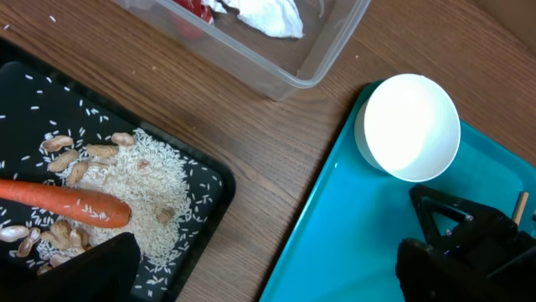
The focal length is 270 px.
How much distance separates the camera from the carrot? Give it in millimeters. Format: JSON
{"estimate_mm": 251}
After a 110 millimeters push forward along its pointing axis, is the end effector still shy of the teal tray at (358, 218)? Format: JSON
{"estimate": true}
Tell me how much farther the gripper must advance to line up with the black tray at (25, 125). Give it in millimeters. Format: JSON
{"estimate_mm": 179}
